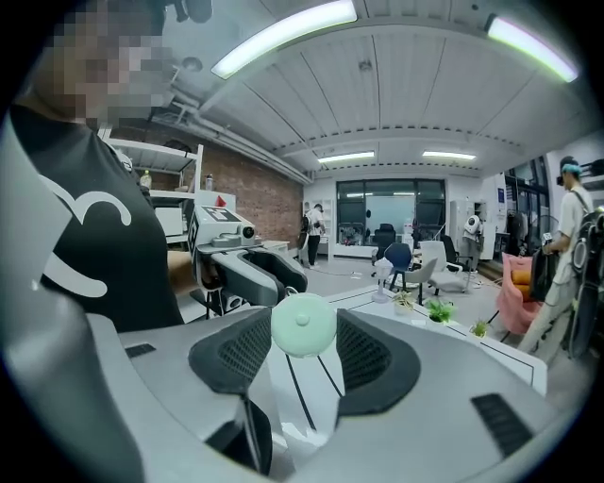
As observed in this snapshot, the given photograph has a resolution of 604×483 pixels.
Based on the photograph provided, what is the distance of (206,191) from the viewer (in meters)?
1.42

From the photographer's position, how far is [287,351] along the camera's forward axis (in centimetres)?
8.6

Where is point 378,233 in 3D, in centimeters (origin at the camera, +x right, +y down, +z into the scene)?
(158.9, -15.1, 280.1)

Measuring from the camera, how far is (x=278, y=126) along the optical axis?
7.297 ft

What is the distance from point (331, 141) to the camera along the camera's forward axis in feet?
8.28

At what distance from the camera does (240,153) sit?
2469 mm

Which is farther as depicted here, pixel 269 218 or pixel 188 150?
pixel 269 218

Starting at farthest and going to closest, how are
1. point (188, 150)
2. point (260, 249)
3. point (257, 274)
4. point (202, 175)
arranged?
point (202, 175), point (188, 150), point (260, 249), point (257, 274)

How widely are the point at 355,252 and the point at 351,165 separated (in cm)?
276.0

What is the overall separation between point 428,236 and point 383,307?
4.57 meters

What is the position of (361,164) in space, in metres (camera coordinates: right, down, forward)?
(1.759, -2.301, 3.828)

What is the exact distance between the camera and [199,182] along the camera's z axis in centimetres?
125.2

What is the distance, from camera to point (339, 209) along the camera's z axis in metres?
4.62

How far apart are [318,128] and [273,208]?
6.865 ft

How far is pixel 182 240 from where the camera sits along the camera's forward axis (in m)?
1.19

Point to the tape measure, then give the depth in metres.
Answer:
(304,325), 0.093 metres

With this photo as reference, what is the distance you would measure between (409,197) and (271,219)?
4.07 m

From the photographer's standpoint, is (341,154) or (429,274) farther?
(341,154)
